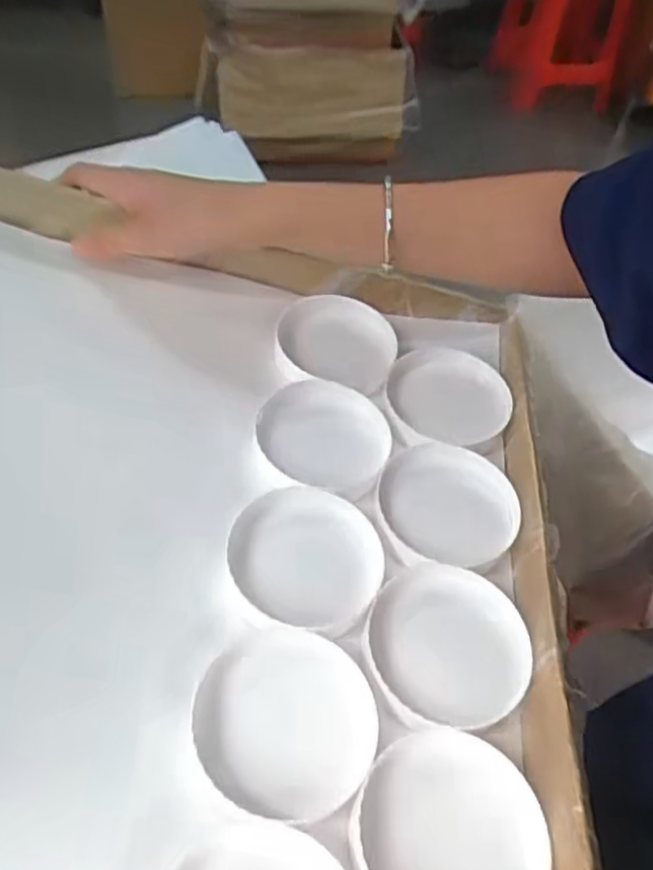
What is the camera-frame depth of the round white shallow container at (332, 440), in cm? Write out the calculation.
Edge pixels: (259, 412), (389, 456)
Physical span parallel to the image plane ≈ 7.8 cm
Span in the image = √((389 - 259)² + (456 - 412)²) = 137 px
Focal length ≈ 690 px
Depth = focal length × physical span / span in the image = 690 × 7.8 / 137 = 39.3 cm
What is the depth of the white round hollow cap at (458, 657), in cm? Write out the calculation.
Edge pixels: (447, 565), (447, 726)
Physical span parallel to the image plane ≈ 7.6 cm
Span in the image = 726 - 565 = 161 px
Depth = focal length × physical span / span in the image = 690 × 7.6 / 161 = 32.6 cm
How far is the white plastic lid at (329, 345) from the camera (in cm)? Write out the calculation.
Edge pixels: (275, 345), (398, 345)
Physical span parallel to the image plane ≈ 8.0 cm
Span in the image = 398 - 275 = 123 px
Depth = focal length × physical span / span in the image = 690 × 8.0 / 123 = 44.9 cm
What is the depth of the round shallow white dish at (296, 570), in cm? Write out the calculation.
Edge pixels: (227, 561), (384, 561)
Physical span parallel to the image plane ≈ 7.8 cm
Span in the image = 384 - 227 = 157 px
Depth = focal length × physical span / span in the image = 690 × 7.8 / 157 = 34.3 cm
